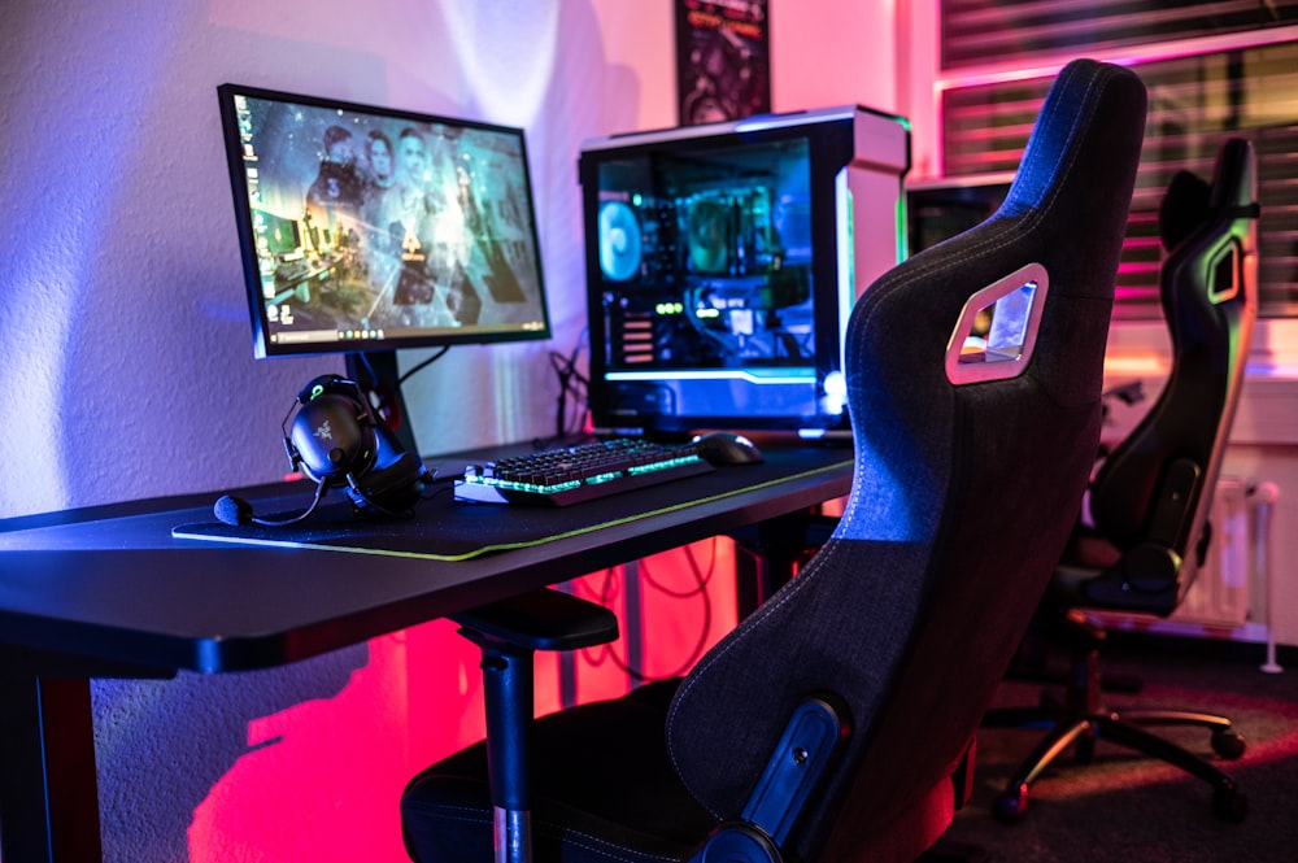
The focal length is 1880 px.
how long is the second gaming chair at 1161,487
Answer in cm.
133 cm.
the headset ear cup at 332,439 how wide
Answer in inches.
4 in.
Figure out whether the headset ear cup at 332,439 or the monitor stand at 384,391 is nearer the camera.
The headset ear cup.
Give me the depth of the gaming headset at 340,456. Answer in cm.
224 cm.
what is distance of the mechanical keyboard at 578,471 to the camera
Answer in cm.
241 cm.
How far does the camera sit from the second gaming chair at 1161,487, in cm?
345 cm.
